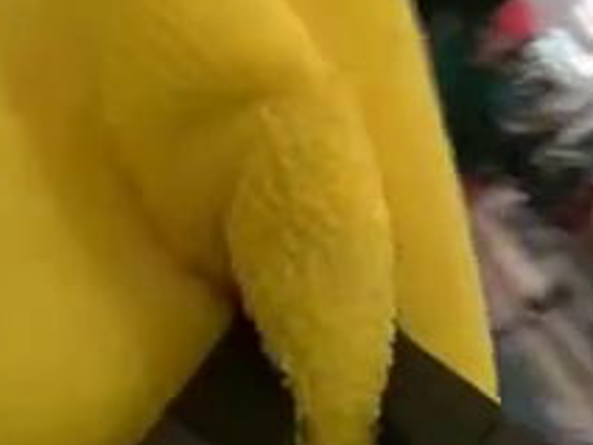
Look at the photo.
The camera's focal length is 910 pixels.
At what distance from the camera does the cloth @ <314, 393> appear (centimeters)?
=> 8.0
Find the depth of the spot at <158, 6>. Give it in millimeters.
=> 98
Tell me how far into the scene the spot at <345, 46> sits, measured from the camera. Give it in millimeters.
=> 103
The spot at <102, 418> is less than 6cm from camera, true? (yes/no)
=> No.
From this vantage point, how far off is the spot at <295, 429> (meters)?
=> 0.074
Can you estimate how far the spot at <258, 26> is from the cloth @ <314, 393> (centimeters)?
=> 4.0
